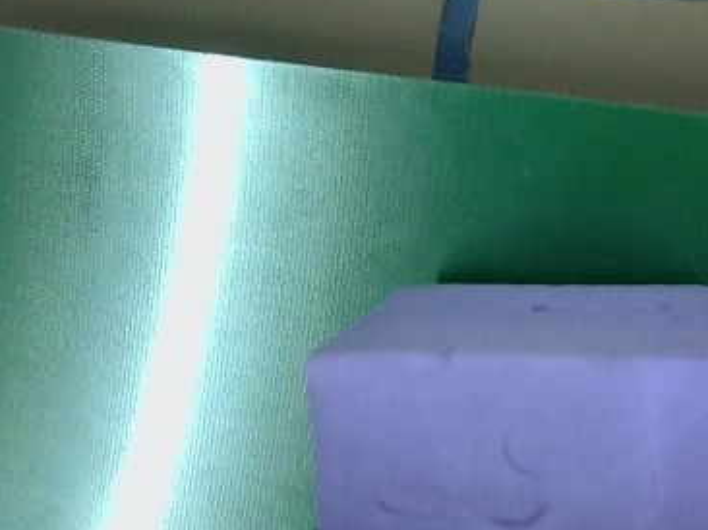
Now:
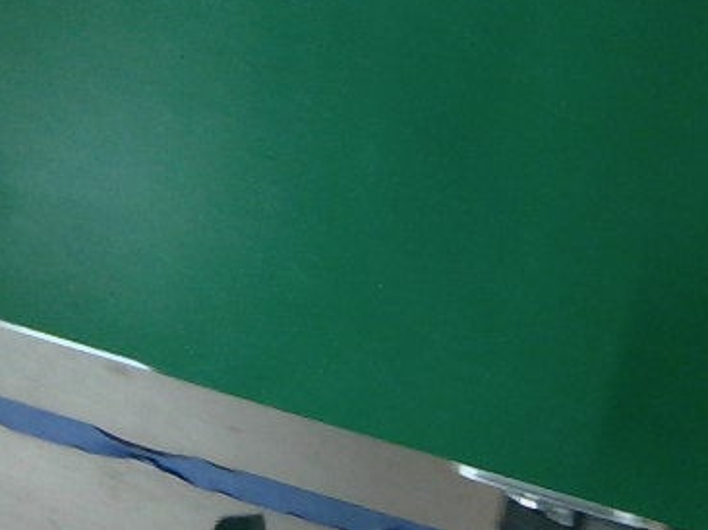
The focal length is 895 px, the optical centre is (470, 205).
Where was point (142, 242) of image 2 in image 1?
out of view
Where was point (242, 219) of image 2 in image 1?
out of view
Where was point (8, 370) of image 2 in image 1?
out of view
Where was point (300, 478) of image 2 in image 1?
out of view
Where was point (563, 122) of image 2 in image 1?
out of view
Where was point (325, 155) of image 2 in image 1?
out of view
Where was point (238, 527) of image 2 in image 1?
on the gripper
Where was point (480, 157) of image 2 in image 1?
out of view
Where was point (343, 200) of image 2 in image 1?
out of view
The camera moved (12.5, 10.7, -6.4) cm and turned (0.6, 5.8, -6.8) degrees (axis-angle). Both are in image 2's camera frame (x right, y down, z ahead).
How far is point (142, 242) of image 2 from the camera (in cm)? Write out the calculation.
Match in image 1: out of view, so can't triangulate
Depth by eye ≈ 23.9 cm
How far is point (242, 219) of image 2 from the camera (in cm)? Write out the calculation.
Match in image 1: out of view, so can't triangulate
Depth by eye ≈ 23.7 cm
